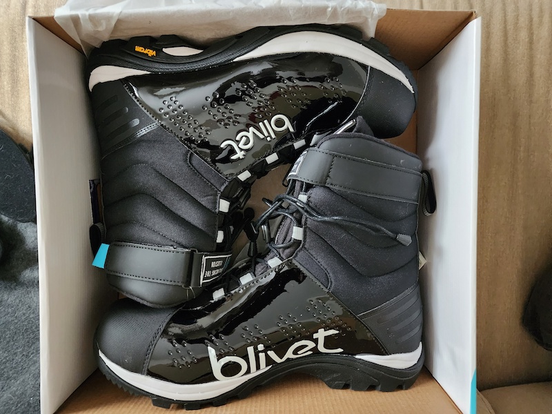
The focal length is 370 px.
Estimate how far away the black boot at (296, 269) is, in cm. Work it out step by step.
Opposite edges: (127, 390), (417, 156)
Physical span ≈ 35.9 cm
Span in the image = √((417 - 127)² + (390 - 156)²) = 373 px
Depth = focal length × physical span / span in the image = 370 × 35.9 / 373 = 35.6 cm
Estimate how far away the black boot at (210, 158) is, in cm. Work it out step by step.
Opposite edges: (91, 110), (415, 110)
Physical span ≈ 31.0 cm
Span in the image = 415 - 91 = 324 px
Depth = focal length × physical span / span in the image = 370 × 31.0 / 324 = 35.4 cm
